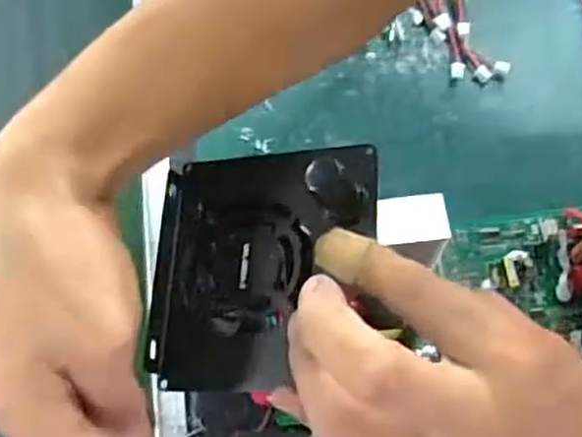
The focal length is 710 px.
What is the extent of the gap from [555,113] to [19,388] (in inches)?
13.04

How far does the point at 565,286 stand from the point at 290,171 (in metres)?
0.173

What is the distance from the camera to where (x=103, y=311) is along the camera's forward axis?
251mm

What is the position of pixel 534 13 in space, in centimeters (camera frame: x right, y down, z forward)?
(15.5, -13.0, 44.2)

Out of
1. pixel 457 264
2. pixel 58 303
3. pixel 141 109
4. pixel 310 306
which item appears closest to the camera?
pixel 310 306

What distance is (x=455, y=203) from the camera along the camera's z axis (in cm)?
39.7

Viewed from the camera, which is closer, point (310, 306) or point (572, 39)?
point (310, 306)

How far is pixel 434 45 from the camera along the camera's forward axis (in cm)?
43.3

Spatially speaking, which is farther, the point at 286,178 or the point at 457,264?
the point at 457,264

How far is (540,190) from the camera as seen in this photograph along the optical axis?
1.326 ft

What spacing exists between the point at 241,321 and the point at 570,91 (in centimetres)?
26.7

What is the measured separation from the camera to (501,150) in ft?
1.358

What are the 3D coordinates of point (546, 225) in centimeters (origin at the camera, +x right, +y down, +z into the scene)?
(13.9, 0.4, 37.9)

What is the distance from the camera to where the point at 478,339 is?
0.221 m

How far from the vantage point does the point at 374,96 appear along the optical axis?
0.426 meters

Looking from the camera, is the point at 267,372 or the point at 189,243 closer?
the point at 267,372

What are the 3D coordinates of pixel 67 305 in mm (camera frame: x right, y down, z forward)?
(-77, 30, 247)

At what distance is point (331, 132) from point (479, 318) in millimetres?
214

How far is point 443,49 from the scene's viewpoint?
0.432 m

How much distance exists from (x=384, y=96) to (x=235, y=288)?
0.190 metres

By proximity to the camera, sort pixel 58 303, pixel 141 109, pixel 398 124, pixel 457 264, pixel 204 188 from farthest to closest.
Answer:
pixel 398 124 → pixel 457 264 → pixel 204 188 → pixel 141 109 → pixel 58 303

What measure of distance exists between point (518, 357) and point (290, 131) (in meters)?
0.232

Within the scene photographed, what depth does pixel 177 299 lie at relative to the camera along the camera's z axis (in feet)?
0.954
